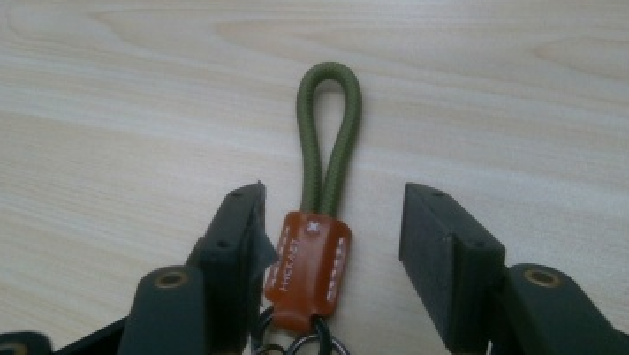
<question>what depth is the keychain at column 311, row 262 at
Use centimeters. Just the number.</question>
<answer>13.1</answer>
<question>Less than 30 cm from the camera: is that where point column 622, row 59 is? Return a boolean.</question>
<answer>true</answer>
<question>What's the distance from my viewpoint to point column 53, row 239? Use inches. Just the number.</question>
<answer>6.4</answer>
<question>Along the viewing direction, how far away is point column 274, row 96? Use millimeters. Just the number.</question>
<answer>171</answer>
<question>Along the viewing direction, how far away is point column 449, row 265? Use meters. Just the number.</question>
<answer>0.076</answer>
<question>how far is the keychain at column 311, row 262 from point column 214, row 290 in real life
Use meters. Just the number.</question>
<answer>0.063</answer>
